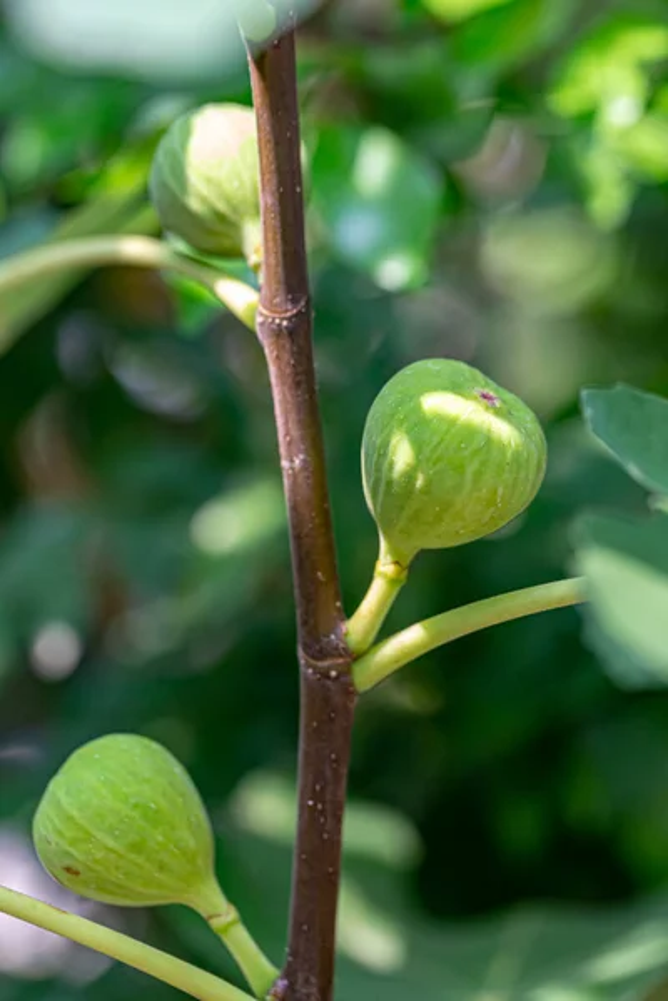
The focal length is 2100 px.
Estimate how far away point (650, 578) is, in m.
0.32
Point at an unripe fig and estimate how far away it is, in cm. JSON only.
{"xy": [446, 457], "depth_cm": 35.4}
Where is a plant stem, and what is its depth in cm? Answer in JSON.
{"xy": [461, 626], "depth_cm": 35.8}
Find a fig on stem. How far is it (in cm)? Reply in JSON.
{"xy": [137, 838], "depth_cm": 38.2}
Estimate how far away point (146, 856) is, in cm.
38.4
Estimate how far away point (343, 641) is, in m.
0.37
